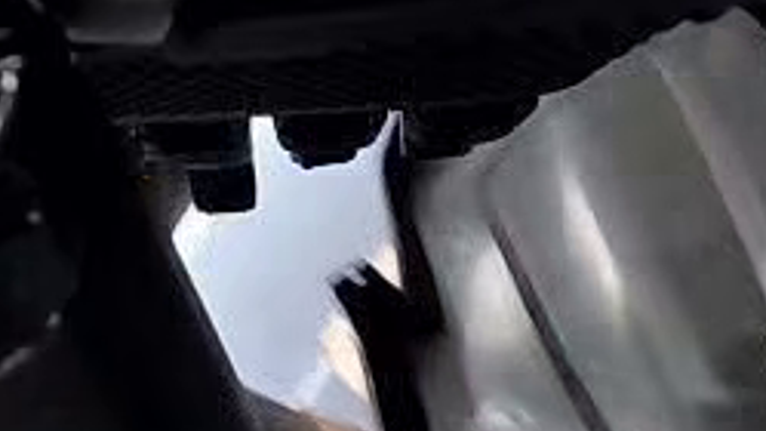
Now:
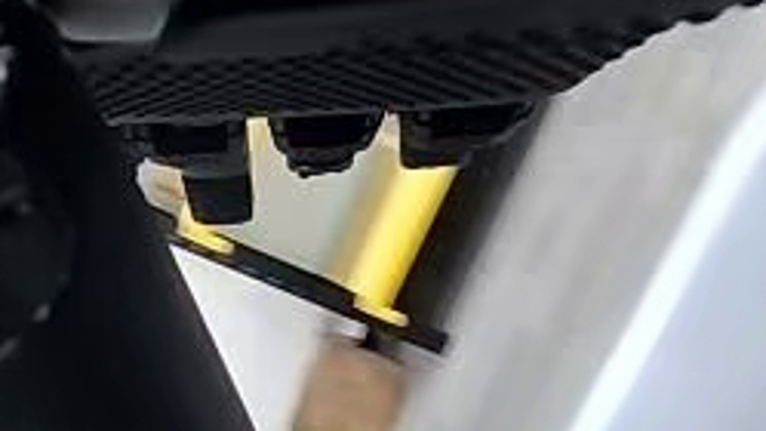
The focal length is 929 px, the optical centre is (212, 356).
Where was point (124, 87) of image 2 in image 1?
on the gripper
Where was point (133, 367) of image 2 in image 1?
on the gripper
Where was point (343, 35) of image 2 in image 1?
on the gripper
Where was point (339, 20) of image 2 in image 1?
on the gripper
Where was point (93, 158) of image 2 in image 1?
on the gripper
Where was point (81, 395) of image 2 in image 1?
on the gripper
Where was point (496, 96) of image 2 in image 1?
on the gripper
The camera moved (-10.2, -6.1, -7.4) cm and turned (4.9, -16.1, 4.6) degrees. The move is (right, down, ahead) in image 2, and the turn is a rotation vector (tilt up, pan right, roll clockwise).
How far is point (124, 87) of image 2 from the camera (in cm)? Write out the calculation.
Same point in image 1: it moves with the camera, so can't triangulate
Estimated depth ~ 7.2 cm
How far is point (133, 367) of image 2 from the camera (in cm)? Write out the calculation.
Same point in image 1: it moves with the camera, so can't triangulate
Estimated depth ~ 6.7 cm
